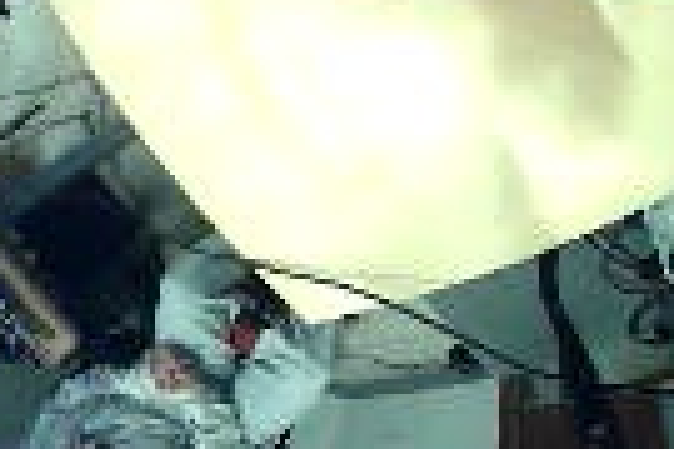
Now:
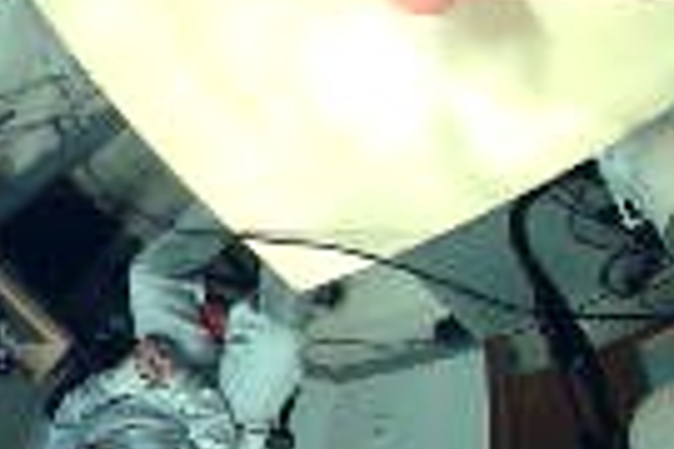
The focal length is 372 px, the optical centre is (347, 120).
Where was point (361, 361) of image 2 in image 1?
[373, 379]
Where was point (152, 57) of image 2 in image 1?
[163, 68]
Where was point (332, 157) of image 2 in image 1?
[349, 190]
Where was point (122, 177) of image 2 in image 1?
[146, 175]
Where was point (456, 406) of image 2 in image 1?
[465, 434]
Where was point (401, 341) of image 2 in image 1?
[416, 363]
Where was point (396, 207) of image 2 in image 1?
[426, 247]
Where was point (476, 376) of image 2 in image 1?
[490, 407]
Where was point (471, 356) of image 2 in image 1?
[487, 385]
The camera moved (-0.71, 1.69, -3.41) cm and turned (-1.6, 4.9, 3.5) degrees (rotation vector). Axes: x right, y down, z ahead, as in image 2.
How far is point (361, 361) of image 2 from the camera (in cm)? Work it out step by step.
Match in image 1: (373, 379)
Lens distortion: too large to triangulate
Depth by eye: about 180.5 cm
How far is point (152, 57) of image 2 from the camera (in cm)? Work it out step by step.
Match in image 1: (163, 68)
Lens distortion: too large to triangulate
Depth by eye: about 33.4 cm
